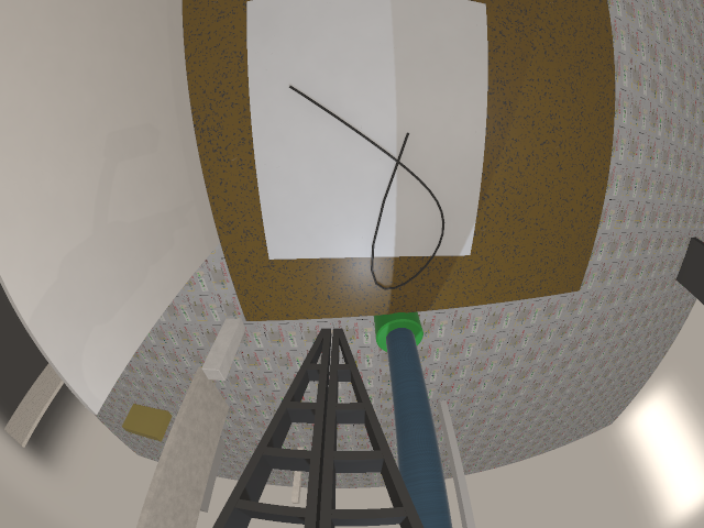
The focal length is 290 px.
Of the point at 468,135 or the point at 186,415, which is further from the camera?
the point at 186,415

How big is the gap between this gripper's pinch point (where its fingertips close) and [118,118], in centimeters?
64.8

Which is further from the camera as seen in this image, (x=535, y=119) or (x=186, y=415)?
(x=186, y=415)

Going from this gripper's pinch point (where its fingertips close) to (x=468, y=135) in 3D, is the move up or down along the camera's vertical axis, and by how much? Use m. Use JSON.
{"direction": "up", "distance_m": 0.215}

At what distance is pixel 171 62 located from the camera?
55.2cm

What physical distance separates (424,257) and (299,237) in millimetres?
202

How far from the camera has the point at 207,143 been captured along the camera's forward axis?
1.200ft

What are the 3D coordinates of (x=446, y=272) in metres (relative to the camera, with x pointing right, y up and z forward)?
(0.161, -0.014, 0.476)

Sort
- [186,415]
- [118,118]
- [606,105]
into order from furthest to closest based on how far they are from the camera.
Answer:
[186,415], [118,118], [606,105]

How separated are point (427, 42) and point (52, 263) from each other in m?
0.65

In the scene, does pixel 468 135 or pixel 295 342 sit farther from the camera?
pixel 295 342

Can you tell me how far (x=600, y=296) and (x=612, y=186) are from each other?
0.92m

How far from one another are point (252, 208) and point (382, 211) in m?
0.20

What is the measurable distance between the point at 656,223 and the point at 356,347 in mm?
2581

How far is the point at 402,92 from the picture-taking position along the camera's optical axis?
33.6 centimetres

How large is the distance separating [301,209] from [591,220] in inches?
21.19

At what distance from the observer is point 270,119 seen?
13.87 inches

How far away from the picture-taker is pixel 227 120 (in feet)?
1.15

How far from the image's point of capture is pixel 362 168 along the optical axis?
1.279 feet

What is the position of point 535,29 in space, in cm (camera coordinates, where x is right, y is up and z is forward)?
(27.6, 35.4, 26.9)

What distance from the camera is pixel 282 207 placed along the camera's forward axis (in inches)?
16.41

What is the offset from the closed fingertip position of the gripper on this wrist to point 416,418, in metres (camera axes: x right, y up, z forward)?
(0.093, -0.168, 0.197)

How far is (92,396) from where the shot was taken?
322mm

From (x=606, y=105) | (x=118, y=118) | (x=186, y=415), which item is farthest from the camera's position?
(x=186, y=415)

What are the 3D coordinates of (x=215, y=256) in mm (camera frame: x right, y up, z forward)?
(-773, 40, 1506)

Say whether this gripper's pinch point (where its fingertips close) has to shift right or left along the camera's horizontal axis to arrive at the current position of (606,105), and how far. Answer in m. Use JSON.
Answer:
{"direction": "right", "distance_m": 0.458}

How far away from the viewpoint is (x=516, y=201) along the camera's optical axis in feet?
1.35
